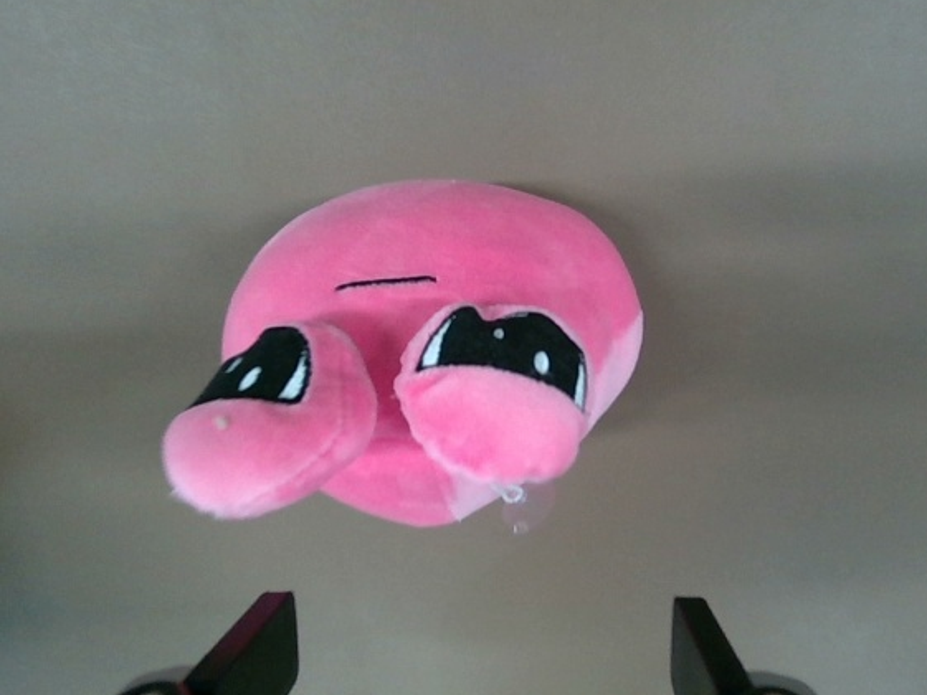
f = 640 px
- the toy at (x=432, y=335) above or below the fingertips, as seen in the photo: above
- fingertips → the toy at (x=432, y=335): 76 millimetres
